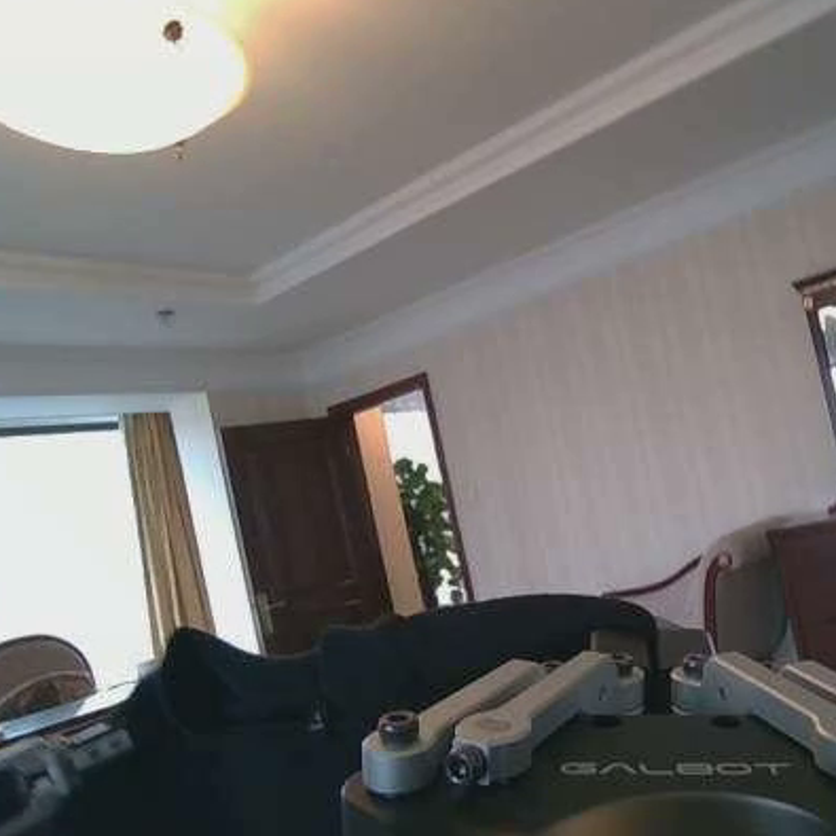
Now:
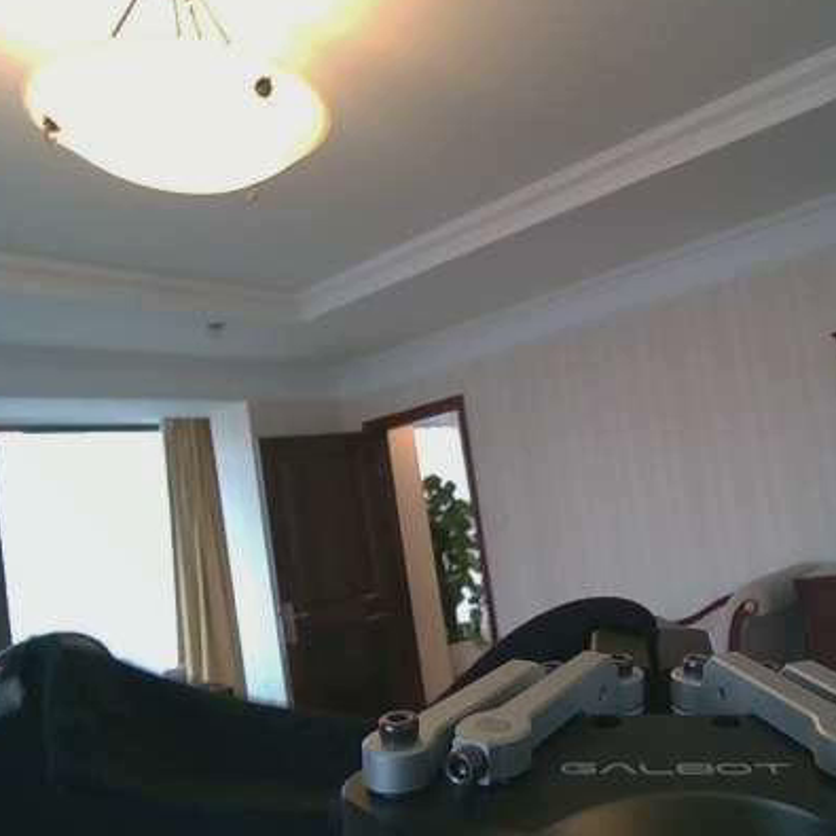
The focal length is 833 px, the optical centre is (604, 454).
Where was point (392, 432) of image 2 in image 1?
[358, 416]
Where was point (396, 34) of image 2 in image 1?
out of view
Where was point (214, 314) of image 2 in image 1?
[163, 300]
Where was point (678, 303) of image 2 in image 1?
[637, 264]
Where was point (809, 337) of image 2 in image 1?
[771, 288]
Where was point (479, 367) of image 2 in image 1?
[442, 343]
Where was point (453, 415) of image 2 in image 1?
[419, 395]
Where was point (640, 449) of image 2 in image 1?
[607, 415]
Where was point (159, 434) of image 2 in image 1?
[119, 432]
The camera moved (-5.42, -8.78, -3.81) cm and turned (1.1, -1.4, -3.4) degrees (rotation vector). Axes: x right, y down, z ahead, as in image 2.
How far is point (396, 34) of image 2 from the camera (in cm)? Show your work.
Match in image 1: out of view, so can't triangulate
Depth by eye ≈ 217.5 cm
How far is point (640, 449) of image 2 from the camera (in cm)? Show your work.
Match in image 1: (607, 415)
Lens distortion: small
Without the rotation = (607, 415) rotated by (-1.1, 1.4, 3.4) degrees = (629, 432)
Disparity in y = 432 − 449 = -17 px
Pixels from centre = 432 − 454 = -22 px
Depth = (focal length × move down − pixels from centre × move ahead) ÷ disparity = (833 × (-8.78) − (-22) × (-3.81)) ÷ (-17) = (-7313.74 − 83.82) ÷ (-17) = -7397.56 ÷ (-17) = 435.2 cm
